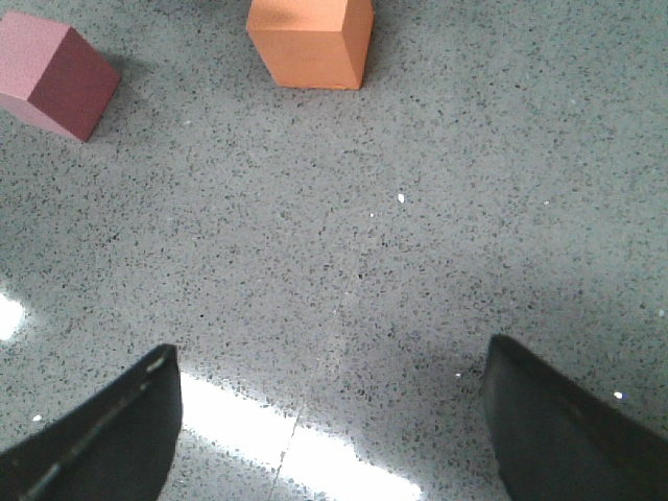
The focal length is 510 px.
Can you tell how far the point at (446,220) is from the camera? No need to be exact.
I'd estimate 12 in.
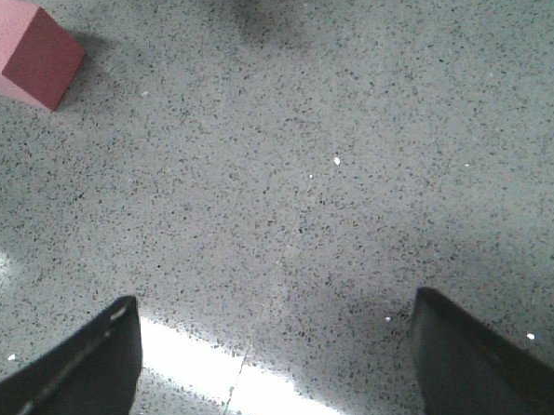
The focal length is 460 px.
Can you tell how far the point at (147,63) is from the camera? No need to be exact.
I'd estimate 15 in.
